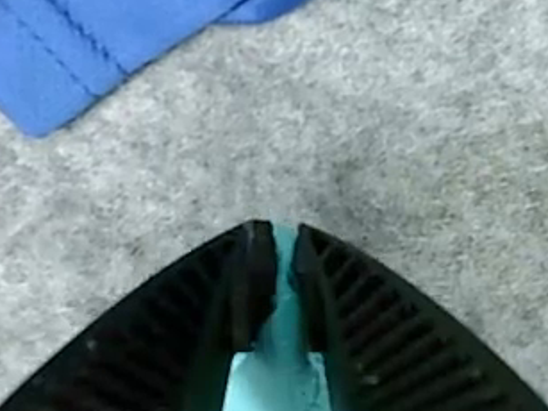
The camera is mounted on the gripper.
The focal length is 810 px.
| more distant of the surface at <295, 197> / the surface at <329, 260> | The surface at <295, 197> |
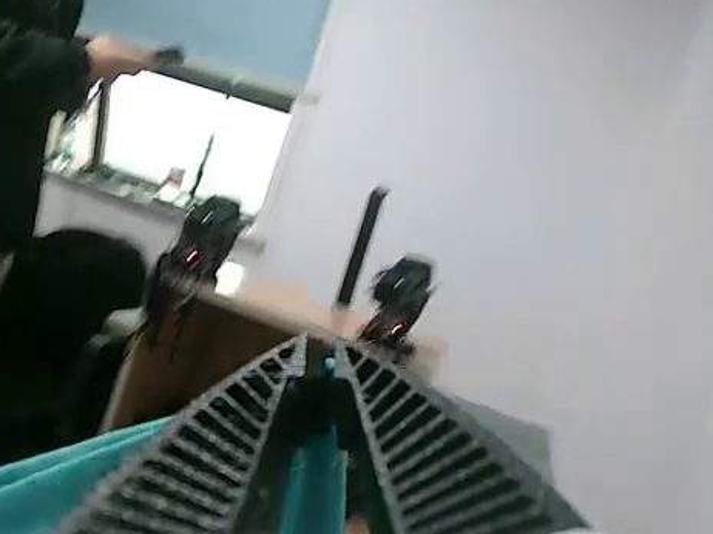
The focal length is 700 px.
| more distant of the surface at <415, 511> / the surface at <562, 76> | The surface at <562, 76> |
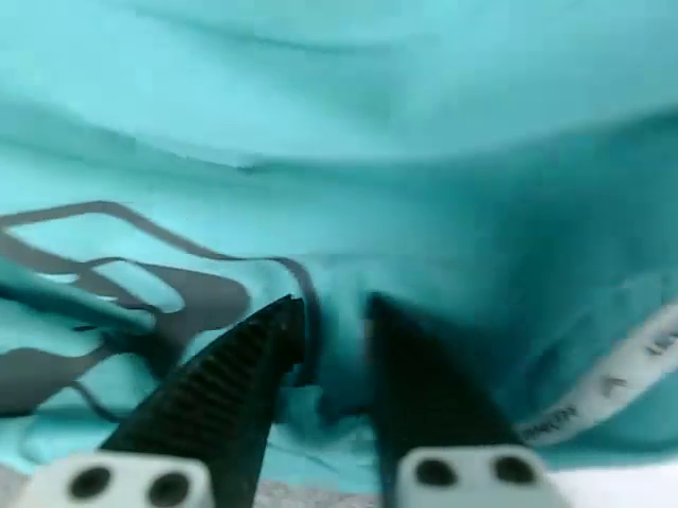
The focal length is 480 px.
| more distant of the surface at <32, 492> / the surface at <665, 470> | The surface at <665, 470> |
